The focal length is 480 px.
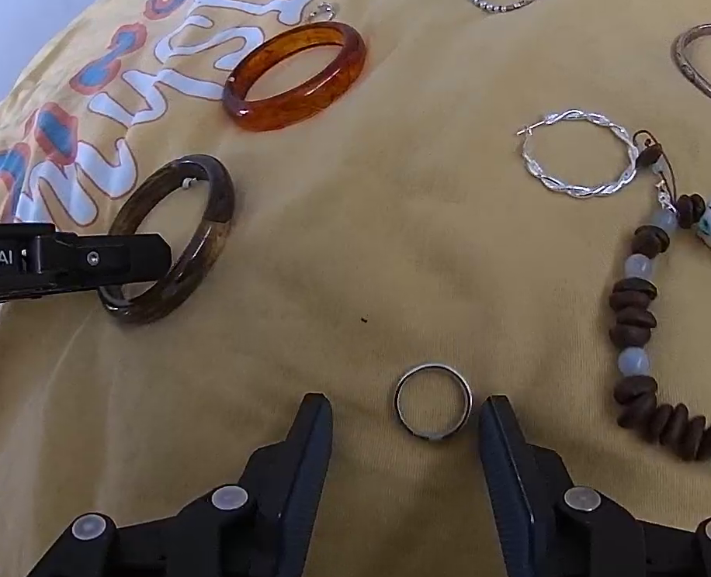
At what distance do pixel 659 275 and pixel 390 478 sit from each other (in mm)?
88

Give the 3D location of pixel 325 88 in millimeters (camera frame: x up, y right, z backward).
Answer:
(85, -14, -192)

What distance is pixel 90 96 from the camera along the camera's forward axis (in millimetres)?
286

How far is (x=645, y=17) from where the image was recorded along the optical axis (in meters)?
0.160

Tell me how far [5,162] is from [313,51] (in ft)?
0.971

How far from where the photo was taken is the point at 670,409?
8.9 cm

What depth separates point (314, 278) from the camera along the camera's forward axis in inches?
5.80

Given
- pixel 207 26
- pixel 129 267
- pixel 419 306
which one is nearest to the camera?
pixel 419 306

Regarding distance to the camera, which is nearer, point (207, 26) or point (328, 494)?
point (328, 494)

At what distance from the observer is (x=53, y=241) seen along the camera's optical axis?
0.118 m

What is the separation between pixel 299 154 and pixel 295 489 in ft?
0.438

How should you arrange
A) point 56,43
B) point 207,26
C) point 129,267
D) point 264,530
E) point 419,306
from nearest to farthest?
point 264,530 < point 419,306 < point 129,267 < point 207,26 < point 56,43

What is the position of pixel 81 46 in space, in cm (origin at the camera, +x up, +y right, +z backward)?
(26.6, -31.6, -42.4)

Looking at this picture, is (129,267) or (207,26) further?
(207,26)

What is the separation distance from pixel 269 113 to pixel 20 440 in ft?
0.584

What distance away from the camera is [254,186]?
0.180 meters

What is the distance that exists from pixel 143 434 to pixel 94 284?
0.055 metres

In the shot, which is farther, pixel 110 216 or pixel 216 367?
pixel 110 216

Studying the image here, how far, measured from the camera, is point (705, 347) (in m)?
0.096

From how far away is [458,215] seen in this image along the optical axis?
0.464 feet

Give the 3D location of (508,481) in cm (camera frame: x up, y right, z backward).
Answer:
(-3.7, 2.8, -8.2)

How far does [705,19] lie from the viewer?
14.8 cm
